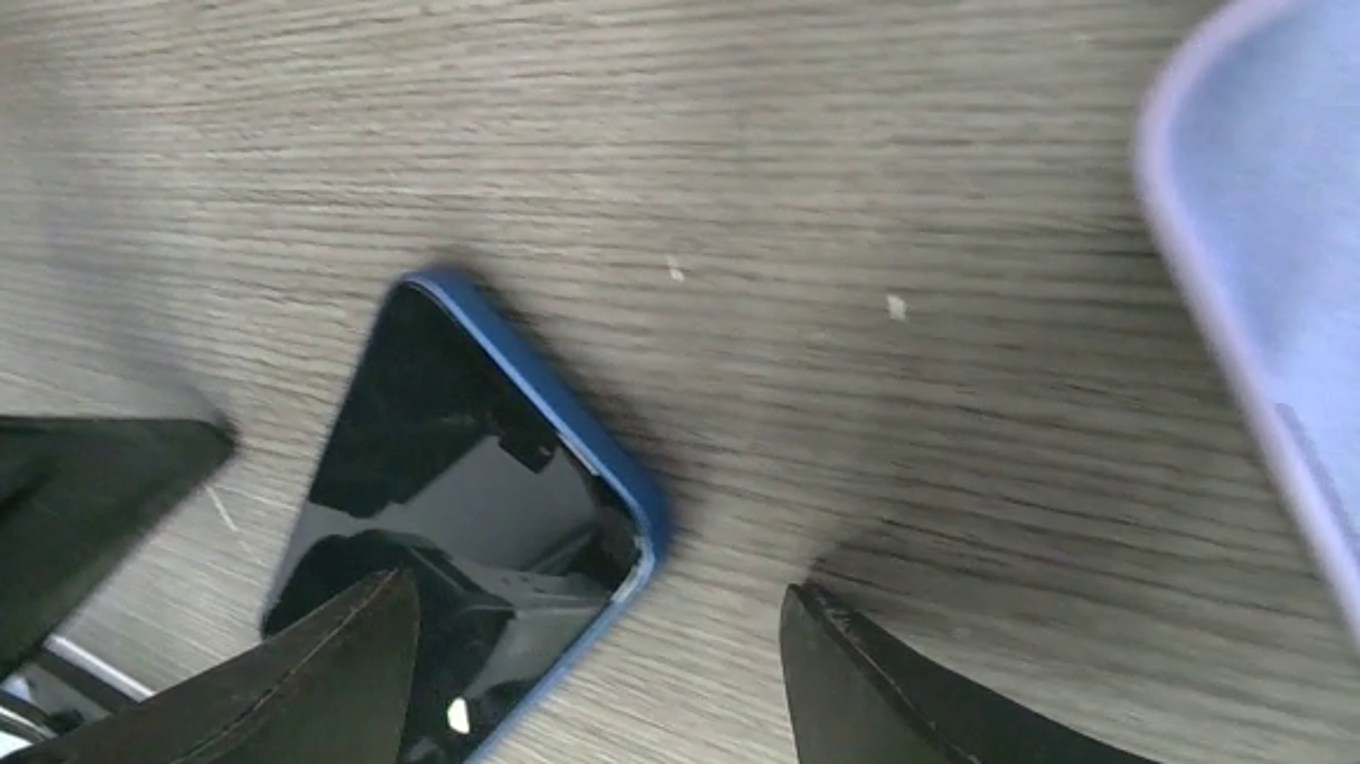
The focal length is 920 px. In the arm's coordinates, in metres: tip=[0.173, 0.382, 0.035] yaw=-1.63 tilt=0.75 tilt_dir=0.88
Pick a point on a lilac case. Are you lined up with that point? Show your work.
Lilac case: at (1248, 144)
Where the gripper would land if lowered straight down: (640, 574)
Offset right in the picture: about 0.070 m
Offset up in the picture: about 0.074 m
Picture right, in the arm's axes = (cos(yaw), sin(yaw)) = (cos(-1.63), sin(-1.63)) = (-0.059, -0.998)
Picture up, in the arm's axes = (-sin(yaw), cos(yaw)) = (0.998, -0.059)
Move = offset right * picture right + offset up * picture up = 0.070 * (-0.059, -0.998) + 0.074 * (0.998, -0.059) = (0.070, -0.074) m
Goal = tip + move = (0.173, 0.382) + (0.070, -0.074) = (0.243, 0.308) m
Distance to move = sqrt(0.070^2 + (-0.074)^2) = 0.102 m
Lined up (within 0.02 m)? 0.102 >= 0.02, so no
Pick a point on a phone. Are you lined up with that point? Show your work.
Phone: at (465, 474)
Where the gripper would land if lowered straight down: (640, 574)
Offset right in the picture: about -0.040 m
Offset up in the picture: about 0.009 m
Picture right, in the arm's axes = (cos(yaw), sin(yaw)) = (cos(-1.63), sin(-1.63)) = (-0.059, -0.998)
Picture up, in the arm's axes = (-sin(yaw), cos(yaw)) = (0.998, -0.059)
Move = offset right * picture right + offset up * picture up = -0.040 * (-0.059, -0.998) + 0.009 * (0.998, -0.059) = (0.011, 0.039) m
Goal = tip + move = (0.173, 0.382) + (0.011, 0.039) = (0.184, 0.421) m
Distance to move = sqrt(0.011^2 + 0.039^2) = 0.041 m
Lined up (within 0.02 m)? 0.041 >= 0.02, so no
